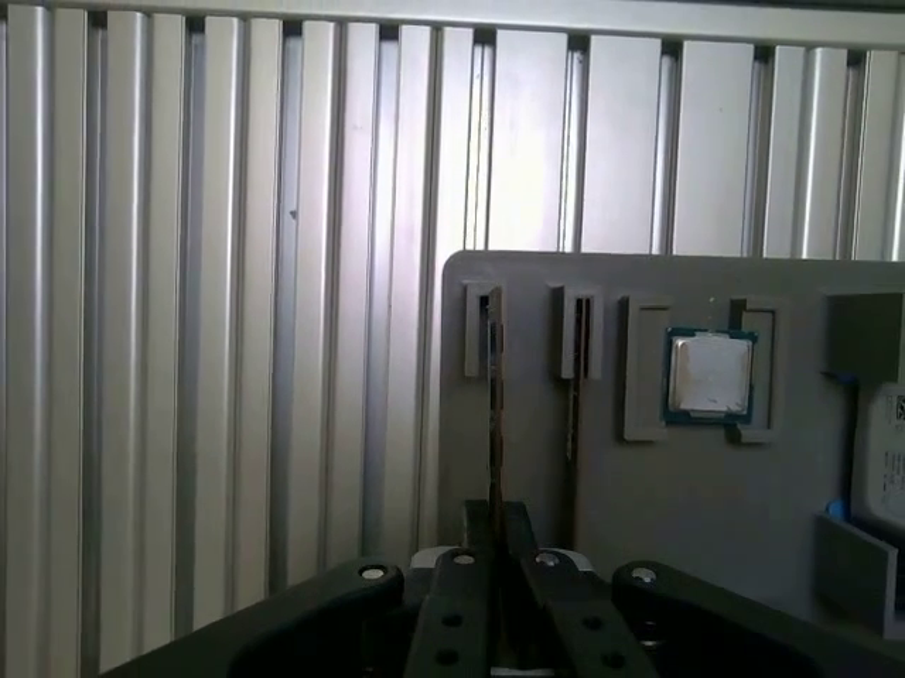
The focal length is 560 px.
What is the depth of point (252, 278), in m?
0.232
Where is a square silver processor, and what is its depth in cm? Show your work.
Position in the image: (711, 363)
Opposite edges: (707, 416), (713, 334)
Size in pixels = √((713 − 707)² + (416 − 334)²) = 82 px
Real size ≈ 3.2 cm
Depth = focal length × real size ÷ size in pixels = 560 × 3.2 ÷ 82 = 21.9 cm
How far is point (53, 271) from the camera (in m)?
0.231
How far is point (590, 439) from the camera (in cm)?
22.7
